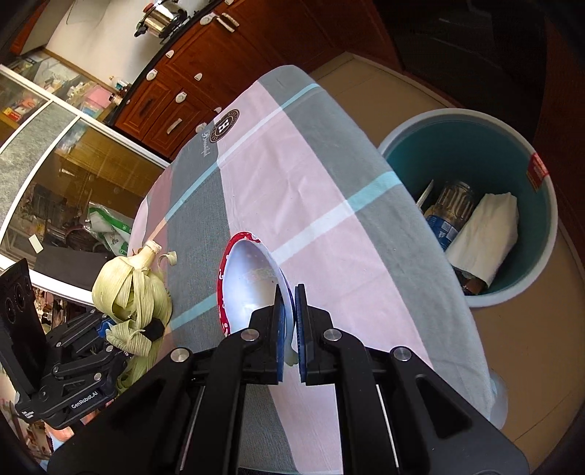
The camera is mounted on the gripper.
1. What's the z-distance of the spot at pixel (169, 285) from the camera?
30.5cm
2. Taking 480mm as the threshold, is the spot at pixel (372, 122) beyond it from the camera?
Yes
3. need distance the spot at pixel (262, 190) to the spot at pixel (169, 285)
20.9cm
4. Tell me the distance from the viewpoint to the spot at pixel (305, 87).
28.0cm
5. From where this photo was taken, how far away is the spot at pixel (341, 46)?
90.7cm
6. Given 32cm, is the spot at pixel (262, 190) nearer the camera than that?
Yes
